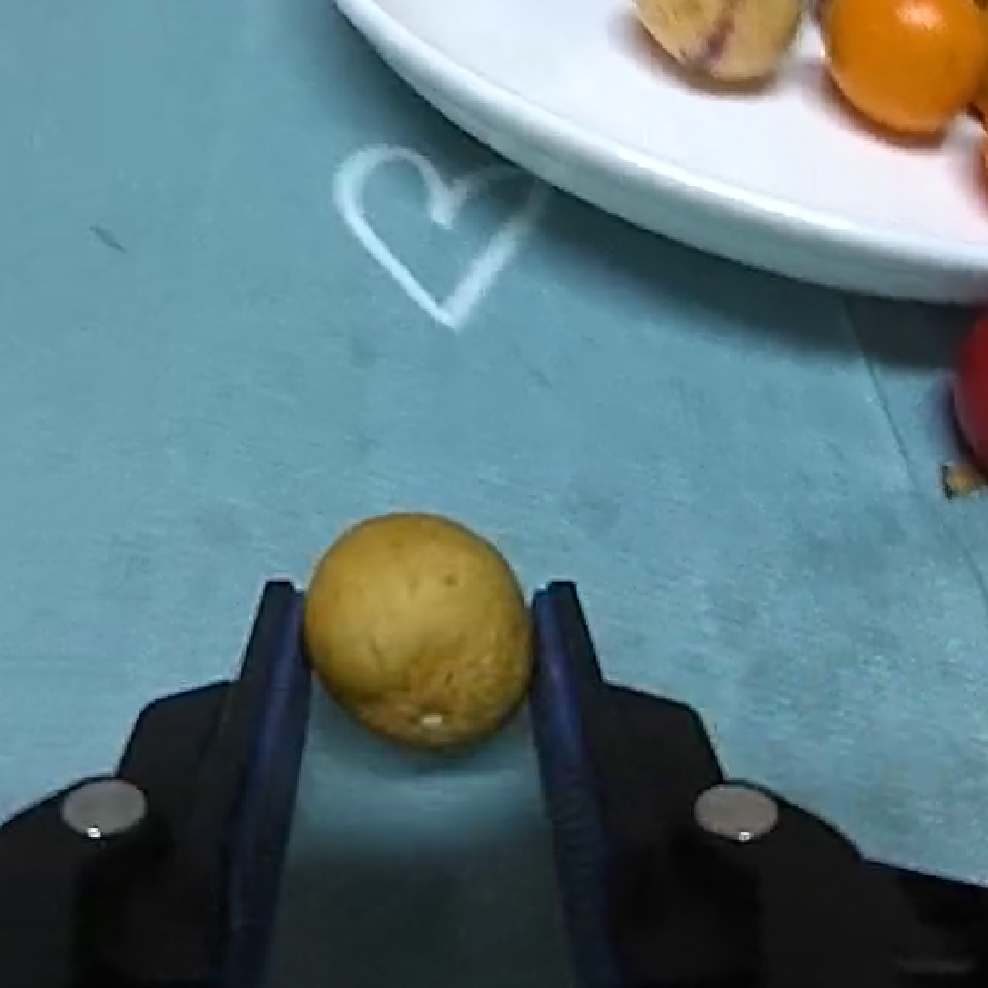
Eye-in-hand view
### Could you work out how the yellow fruit @ (x=418, y=612) must move to reach the white plate @ (x=533, y=54), in terms of the camera's left/right, up/down and forward/back? In m, please. Count right and up and forward as positive.
(0.028, 0.096, 0.130)

### Is the yellow fruit @ (x=418, y=612) broader than 0.057 meters?
no

